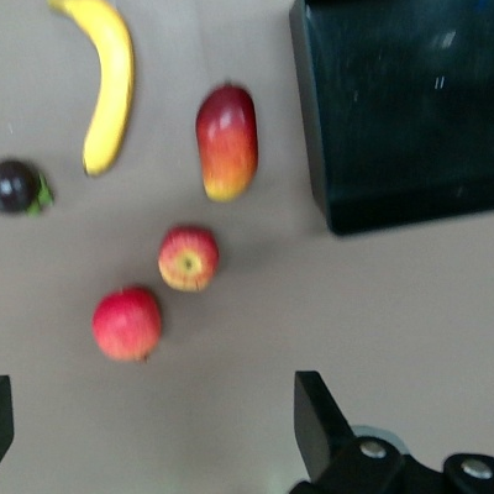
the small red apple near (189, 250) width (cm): 6.3
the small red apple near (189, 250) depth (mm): 498
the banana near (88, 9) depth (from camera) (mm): 483
